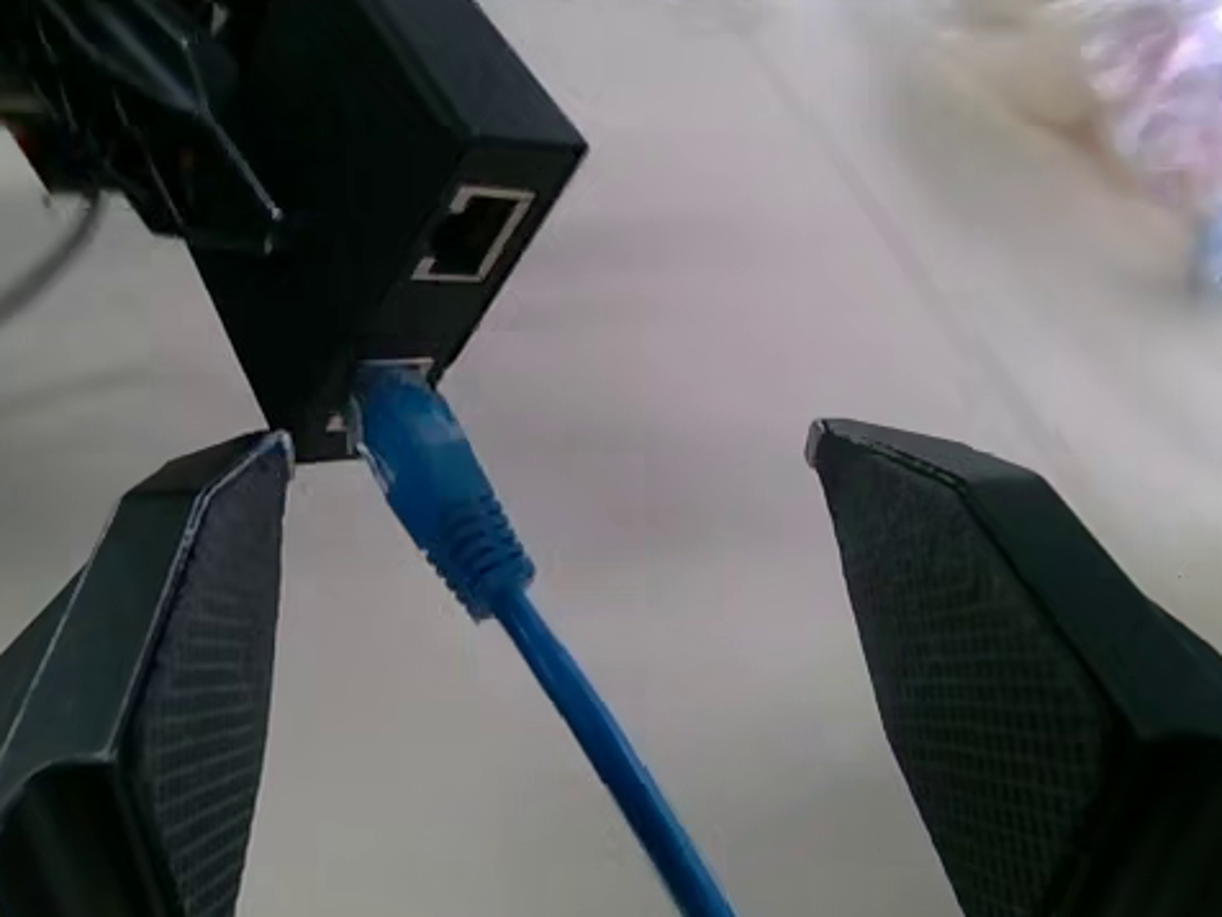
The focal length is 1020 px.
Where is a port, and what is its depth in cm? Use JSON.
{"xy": [465, 247], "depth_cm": 12.2}
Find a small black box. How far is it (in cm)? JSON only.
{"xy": [391, 119], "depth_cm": 11.9}
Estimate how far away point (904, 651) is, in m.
0.082
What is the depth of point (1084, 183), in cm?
42.6
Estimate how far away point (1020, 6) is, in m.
0.467
